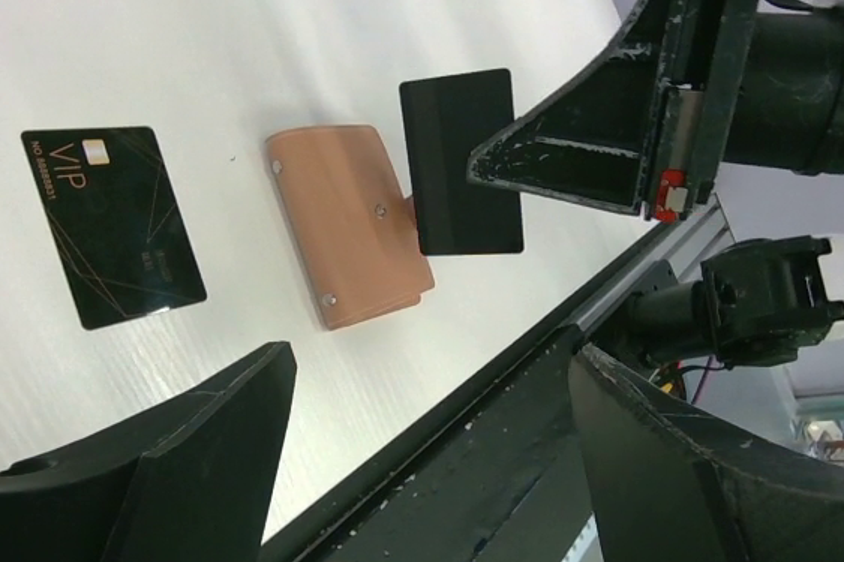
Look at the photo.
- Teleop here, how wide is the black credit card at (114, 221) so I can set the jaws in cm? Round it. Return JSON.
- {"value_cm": 5}
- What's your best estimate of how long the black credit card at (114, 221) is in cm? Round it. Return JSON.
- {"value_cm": 8}
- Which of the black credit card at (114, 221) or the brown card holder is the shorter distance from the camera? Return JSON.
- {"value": "black credit card"}
